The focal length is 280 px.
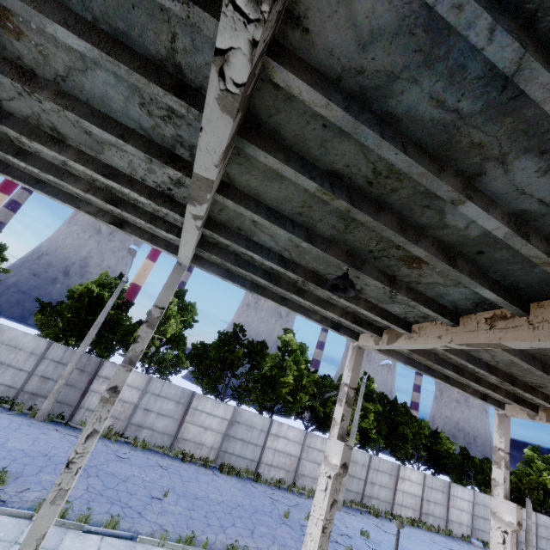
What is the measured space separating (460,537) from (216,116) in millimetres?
35160

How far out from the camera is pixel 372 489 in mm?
21594

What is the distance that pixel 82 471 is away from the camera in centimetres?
1141

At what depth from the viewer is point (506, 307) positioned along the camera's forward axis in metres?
4.80

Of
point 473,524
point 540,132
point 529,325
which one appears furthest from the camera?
point 473,524

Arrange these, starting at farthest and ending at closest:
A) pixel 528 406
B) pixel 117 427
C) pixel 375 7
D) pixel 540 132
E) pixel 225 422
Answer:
1. pixel 225 422
2. pixel 117 427
3. pixel 528 406
4. pixel 540 132
5. pixel 375 7

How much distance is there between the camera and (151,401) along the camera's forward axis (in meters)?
17.6

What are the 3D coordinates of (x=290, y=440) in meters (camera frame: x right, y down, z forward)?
(1.17, 12.19, 20.27)

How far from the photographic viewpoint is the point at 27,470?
10055 mm

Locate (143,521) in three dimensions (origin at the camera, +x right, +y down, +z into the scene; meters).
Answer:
(-4.62, 8.68, 9.70)

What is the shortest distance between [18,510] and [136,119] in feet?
36.2

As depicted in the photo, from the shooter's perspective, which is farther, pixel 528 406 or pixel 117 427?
pixel 117 427

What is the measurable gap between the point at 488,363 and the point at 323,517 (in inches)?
240

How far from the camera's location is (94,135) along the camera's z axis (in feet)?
15.4

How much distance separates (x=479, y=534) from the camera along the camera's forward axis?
2428 cm

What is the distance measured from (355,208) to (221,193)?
7.16ft

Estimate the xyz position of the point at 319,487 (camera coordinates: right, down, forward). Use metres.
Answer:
(1.20, 5.78, 7.47)

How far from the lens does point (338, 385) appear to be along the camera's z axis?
94.0ft

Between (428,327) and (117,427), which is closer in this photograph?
(428,327)

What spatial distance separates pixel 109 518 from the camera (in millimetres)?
9156

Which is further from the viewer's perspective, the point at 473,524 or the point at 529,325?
the point at 473,524

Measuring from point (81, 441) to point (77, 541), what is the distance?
4985 mm

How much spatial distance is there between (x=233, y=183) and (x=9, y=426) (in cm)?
1669
